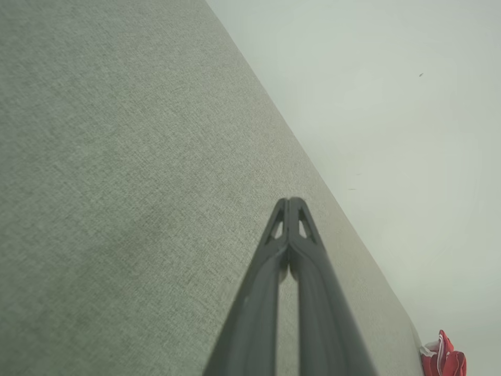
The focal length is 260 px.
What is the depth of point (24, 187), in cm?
11.4
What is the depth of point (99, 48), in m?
0.18
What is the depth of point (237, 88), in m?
0.32
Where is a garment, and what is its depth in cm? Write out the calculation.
Location: (444, 357)
Endpoints: (421, 353), (463, 353)
Size in the image = 463 − 421 = 42 px
Physical size ≈ 8.3 cm
Depth = focal length × physical size / size in the image = 260 × 8.3 / 42 = 51.4 cm
